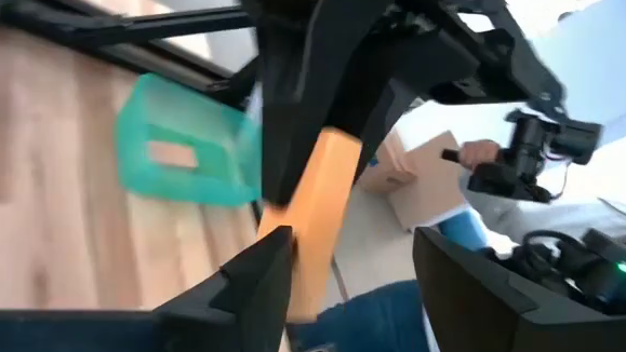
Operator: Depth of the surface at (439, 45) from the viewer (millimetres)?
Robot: That's 126mm.
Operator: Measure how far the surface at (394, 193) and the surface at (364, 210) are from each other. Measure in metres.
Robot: approx 0.325m
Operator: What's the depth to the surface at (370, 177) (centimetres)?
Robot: The camera is 275.9cm from the surface at (370, 177).
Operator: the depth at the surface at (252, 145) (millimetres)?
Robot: 535mm, roughly.
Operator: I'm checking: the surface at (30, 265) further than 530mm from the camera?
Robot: No.
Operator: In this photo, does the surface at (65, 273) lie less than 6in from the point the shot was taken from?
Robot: No.
